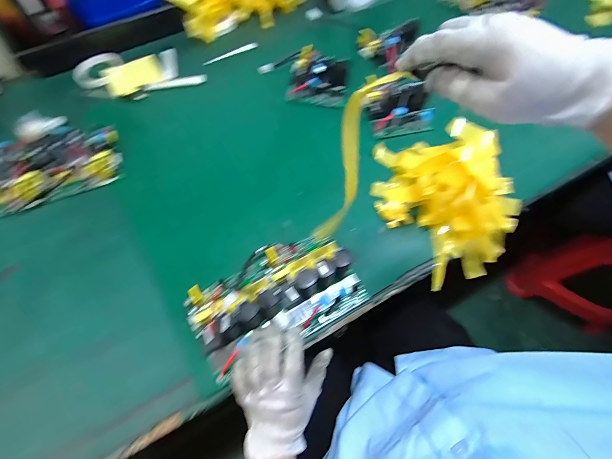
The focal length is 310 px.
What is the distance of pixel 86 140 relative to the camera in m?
0.567

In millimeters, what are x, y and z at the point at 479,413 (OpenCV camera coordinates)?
(140, 149, 239)

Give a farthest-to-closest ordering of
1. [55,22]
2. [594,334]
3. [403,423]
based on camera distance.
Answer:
[594,334]
[55,22]
[403,423]

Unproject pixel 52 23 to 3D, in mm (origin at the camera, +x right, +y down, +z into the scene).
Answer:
(-532, -433, 670)

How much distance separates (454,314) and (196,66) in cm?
128.8

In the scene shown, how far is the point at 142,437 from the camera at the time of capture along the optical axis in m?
0.390

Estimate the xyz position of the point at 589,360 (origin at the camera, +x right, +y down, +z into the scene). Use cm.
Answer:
(21.6, 10.0, 22.5)

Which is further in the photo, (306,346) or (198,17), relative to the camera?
(198,17)

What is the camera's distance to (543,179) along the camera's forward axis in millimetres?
562

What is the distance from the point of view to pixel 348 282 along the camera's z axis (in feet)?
1.688

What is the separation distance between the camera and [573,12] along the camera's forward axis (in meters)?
0.923

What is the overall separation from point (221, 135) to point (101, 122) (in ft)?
0.789

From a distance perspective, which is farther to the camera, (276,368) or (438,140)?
(438,140)

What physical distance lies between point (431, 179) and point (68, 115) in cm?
71.2

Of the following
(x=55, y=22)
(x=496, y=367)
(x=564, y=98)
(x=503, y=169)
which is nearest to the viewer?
(x=564, y=98)

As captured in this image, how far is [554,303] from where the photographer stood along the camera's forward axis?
1121 mm

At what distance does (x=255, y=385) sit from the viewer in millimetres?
346

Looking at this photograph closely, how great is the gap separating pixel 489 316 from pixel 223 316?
124.5cm

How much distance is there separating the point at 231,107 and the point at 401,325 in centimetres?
63.7

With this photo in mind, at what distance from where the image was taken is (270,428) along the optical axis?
35.7 cm

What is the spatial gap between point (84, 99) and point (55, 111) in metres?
0.060

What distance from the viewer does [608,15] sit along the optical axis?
799 mm

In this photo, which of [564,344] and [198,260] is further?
[564,344]
